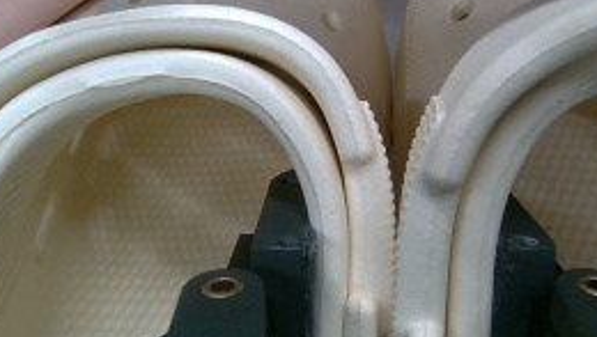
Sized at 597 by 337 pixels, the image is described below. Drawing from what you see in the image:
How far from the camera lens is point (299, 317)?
0.251 ft

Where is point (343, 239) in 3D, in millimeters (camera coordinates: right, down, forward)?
(7, 11, 79)

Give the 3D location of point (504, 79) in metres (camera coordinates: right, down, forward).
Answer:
(0.027, -0.012, 0.065)

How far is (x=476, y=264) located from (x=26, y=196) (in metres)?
0.092

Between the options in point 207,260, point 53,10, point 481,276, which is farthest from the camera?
point 53,10

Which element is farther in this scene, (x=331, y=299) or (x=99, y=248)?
(x=99, y=248)

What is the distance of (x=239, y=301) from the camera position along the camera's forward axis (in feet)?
0.225

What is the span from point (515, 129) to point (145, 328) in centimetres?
12.3

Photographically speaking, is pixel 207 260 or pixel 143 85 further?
pixel 207 260

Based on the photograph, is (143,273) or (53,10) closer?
(143,273)

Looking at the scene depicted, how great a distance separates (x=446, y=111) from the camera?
0.226ft

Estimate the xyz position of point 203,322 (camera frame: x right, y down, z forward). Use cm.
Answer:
(-1.2, 2.0, 6.5)

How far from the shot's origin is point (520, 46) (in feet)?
0.211

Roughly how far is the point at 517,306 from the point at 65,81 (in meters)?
0.082

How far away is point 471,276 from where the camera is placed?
0.072 meters

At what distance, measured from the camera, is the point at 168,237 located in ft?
0.523

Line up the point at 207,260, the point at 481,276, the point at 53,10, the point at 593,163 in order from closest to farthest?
1. the point at 481,276
2. the point at 593,163
3. the point at 207,260
4. the point at 53,10

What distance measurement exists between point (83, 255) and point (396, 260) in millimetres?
125

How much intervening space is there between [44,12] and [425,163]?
276mm

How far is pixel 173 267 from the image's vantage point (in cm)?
16.0

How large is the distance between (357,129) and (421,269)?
0.024 metres

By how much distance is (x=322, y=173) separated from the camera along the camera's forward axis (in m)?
0.080

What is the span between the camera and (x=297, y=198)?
91 millimetres
